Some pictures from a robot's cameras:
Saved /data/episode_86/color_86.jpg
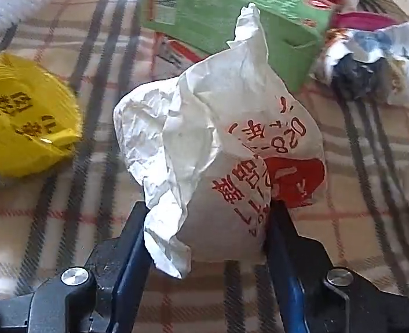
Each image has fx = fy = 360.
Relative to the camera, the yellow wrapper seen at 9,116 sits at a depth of 11.4 centimetres.
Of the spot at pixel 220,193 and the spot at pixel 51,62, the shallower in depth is the spot at pixel 220,193.
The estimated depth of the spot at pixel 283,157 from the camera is 10.7 centimetres.
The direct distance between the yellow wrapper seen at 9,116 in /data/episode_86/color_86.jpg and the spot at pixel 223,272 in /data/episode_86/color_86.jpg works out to 10.1 centimetres.
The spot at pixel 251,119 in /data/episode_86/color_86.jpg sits 9.4 centimetres from the camera.
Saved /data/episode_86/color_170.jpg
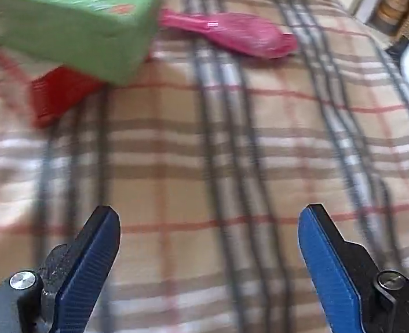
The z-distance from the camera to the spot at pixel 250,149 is 18.4 centimetres.
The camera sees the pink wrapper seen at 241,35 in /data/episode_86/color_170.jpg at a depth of 21.1 centimetres.
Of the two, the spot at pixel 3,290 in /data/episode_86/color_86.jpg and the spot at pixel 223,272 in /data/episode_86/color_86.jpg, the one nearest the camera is the spot at pixel 3,290 in /data/episode_86/color_86.jpg.
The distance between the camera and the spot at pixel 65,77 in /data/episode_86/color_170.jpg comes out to 14.9 centimetres.
